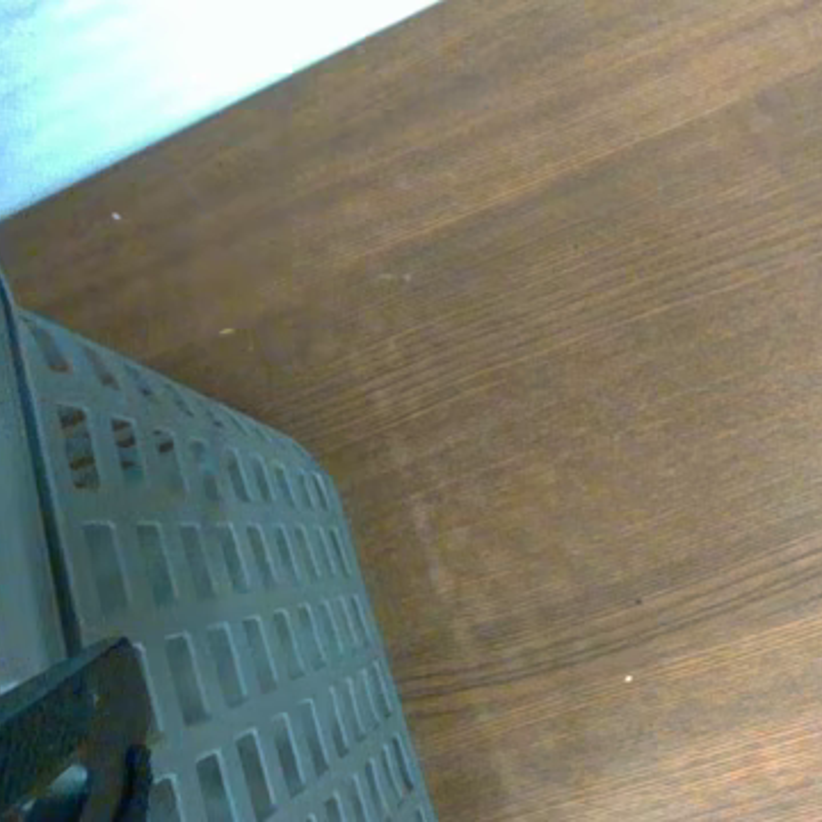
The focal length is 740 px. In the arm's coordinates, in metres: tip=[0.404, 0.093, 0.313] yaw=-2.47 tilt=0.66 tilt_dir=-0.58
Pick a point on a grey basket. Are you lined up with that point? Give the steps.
Grey basket: at (5, 466)
Spot straight below the gripper: (652, 568)
Error right in the picture ≈ -0.128 m
Error up in the picture ≈ 0.032 m
Picture right, in the arm's axes = (cos(yaw), sin(yaw)) = (cos(-2.47), sin(-2.47)) = (-0.783, -0.622)
Picture up, in the arm's axes = (-sin(yaw), cos(yaw)) = (0.622, -0.783)
Move = error right × picture right + error up × picture up = -0.128 × (-0.783, -0.622) + 0.032 × (0.622, -0.783) = (0.120, 0.055) m
Goal = tip + move = (0.404, 0.093) + (0.120, 0.055) = (0.524, 0.148) m
Length of the move = √(0.120² + 0.055²) = 0.132 m
Lined up (within 0.02 m)? 0.132 ≥ 0.02, so no
